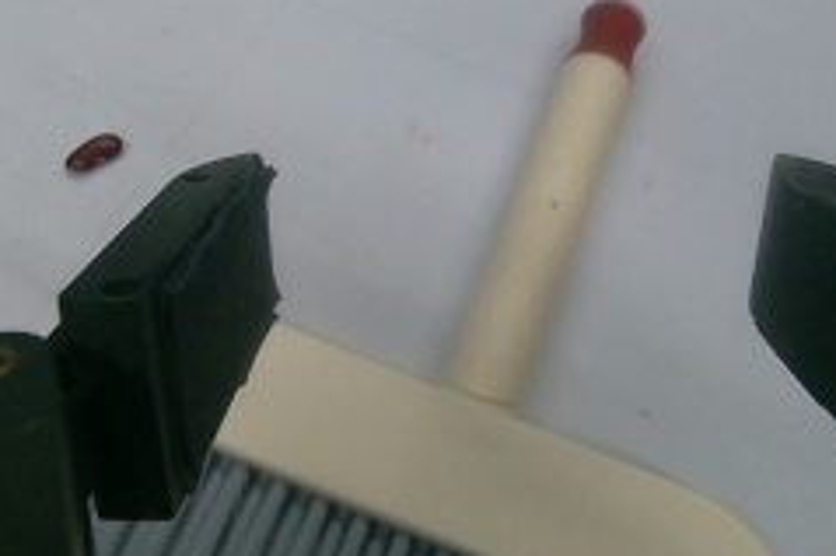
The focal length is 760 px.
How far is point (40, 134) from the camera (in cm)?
22.2
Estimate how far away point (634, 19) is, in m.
0.251
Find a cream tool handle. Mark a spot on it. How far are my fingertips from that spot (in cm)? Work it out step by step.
Where the fingertips would meet: pixel (513, 225), depth ~ 11.2 cm
Cream tool handle: pixel (519, 288), depth ~ 20.7 cm
Forward = object depth - fingertip depth = 20.7 - 11.2 = 9.5 cm
Right of the fingertips ~ 0.9 cm
Down from the fingertips ~ 2.3 cm
Straight-line distance = sqrt(forward**2 + right**2 + down**2) = sqrt(9.5**2 + 0.9**2 + 2.3**2) = 9.8 cm
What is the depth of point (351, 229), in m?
0.219
